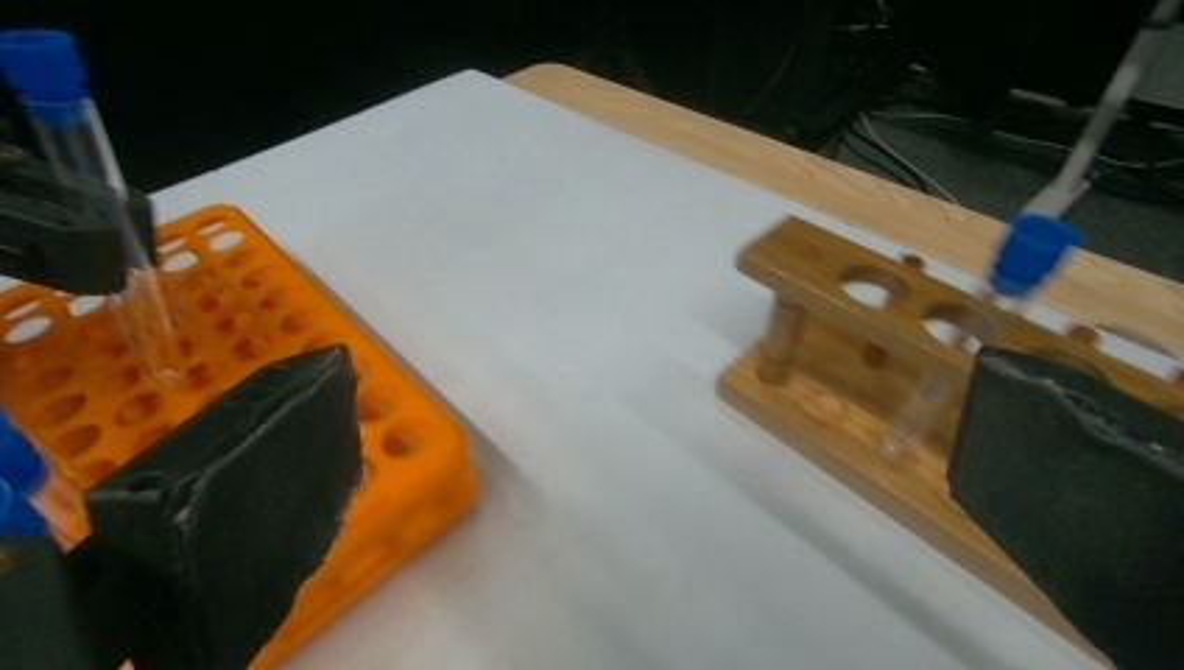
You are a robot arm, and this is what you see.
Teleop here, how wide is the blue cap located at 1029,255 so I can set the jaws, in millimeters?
Something like 15 millimeters.

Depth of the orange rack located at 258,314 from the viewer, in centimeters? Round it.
Close to 27 centimeters.

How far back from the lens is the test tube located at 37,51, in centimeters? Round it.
15 centimeters, roughly.

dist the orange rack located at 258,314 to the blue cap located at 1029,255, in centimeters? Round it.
Best guess: 29 centimeters.

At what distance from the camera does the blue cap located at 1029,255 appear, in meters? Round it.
Somewhere near 0.16 meters.

